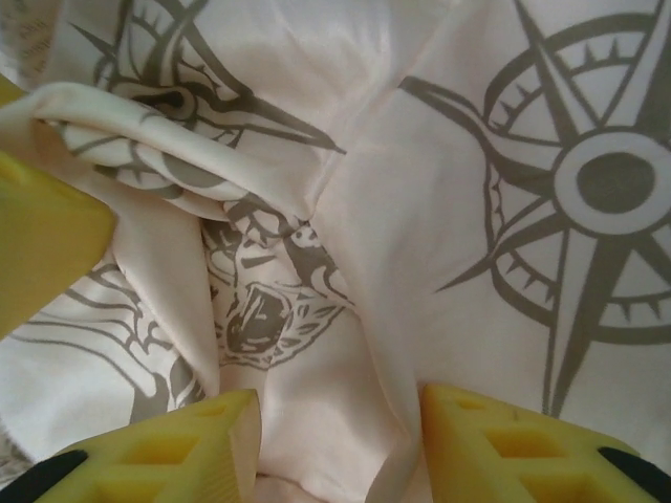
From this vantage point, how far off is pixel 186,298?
Depth: 0.110 metres.
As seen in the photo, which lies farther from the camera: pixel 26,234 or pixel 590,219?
Probably pixel 590,219.
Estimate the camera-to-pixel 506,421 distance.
Estimated at 0.072 metres.
